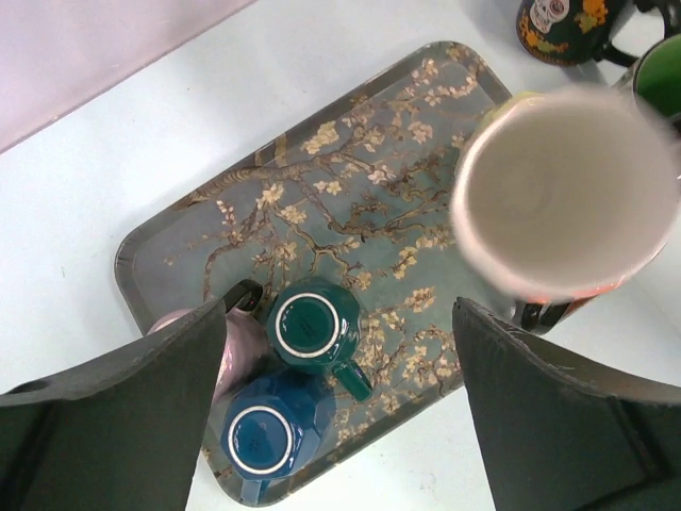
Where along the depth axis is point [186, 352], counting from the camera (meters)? 0.113 meters from the camera.
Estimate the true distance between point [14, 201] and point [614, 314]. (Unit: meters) Estimated: 0.655 meters.
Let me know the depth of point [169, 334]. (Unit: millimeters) Roughly 109 millimeters.
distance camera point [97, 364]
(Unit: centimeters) Its depth is about 9.0 centimeters.
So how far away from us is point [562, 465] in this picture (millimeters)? Roughly 76 millimeters.
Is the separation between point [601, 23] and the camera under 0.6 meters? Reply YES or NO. YES
